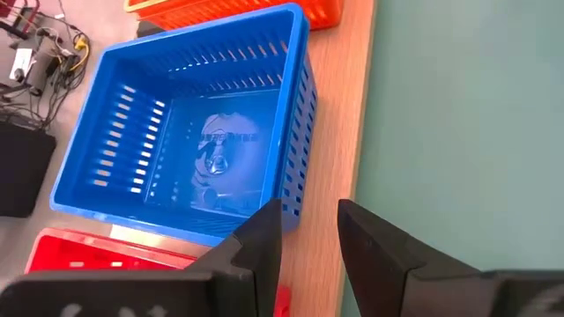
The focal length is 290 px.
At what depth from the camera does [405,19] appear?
22.6 centimetres

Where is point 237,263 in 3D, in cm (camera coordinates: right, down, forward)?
(-1.0, 2.2, 6.0)

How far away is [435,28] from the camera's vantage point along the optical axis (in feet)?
0.70

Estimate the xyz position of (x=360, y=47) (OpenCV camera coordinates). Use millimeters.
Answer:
(52, -79, 196)

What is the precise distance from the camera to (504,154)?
0.17m

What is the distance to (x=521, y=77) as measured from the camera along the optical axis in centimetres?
18.0

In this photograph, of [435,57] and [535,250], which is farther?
[435,57]

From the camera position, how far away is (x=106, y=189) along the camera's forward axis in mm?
218

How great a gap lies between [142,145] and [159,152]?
16 mm

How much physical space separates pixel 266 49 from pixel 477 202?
0.16 m

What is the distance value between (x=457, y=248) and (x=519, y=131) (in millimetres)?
81

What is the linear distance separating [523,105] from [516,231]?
3.06 inches

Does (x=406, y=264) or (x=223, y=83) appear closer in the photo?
(x=406, y=264)

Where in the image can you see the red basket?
(79, 255)

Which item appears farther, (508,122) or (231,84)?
(231,84)

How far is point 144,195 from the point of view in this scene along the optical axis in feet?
0.81

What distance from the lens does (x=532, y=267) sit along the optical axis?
153mm

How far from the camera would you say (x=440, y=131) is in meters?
0.19
